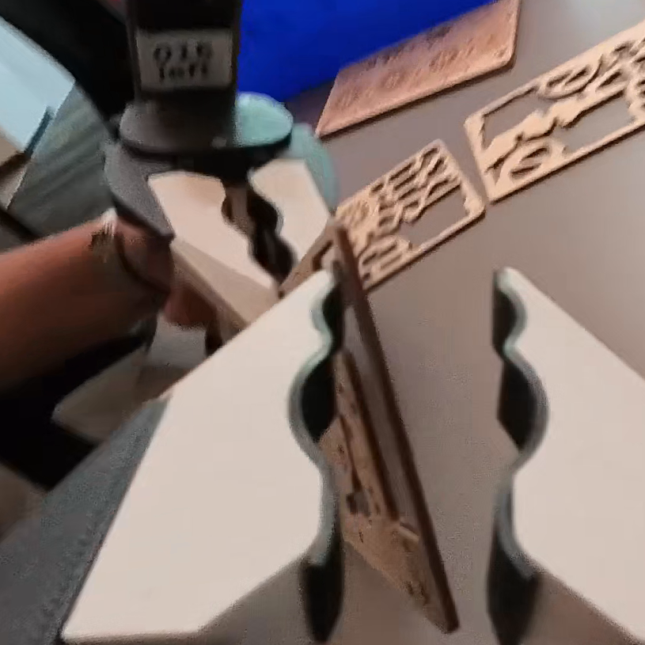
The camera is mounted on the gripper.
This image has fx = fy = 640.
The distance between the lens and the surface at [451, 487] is 10 inches.
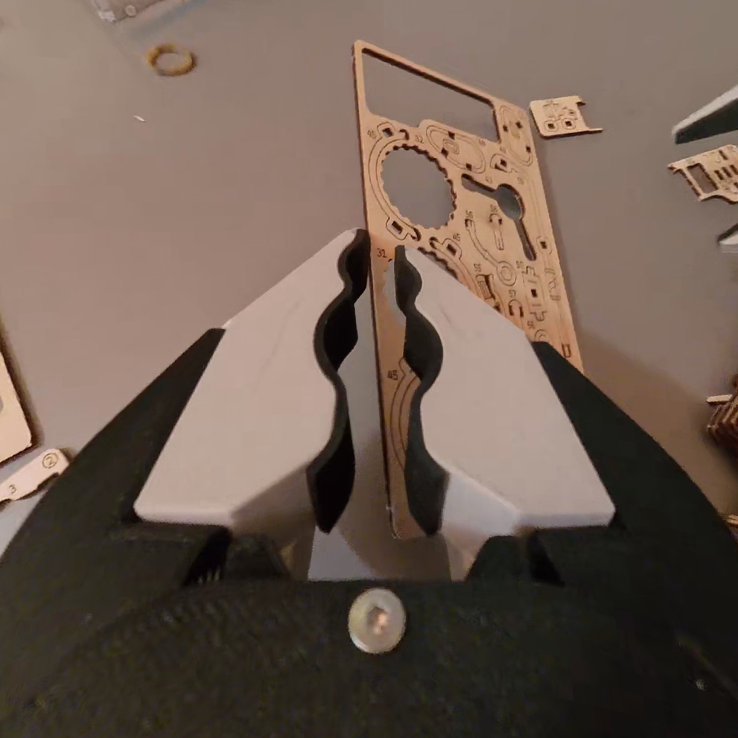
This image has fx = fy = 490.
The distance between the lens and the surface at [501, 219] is 7 inches.
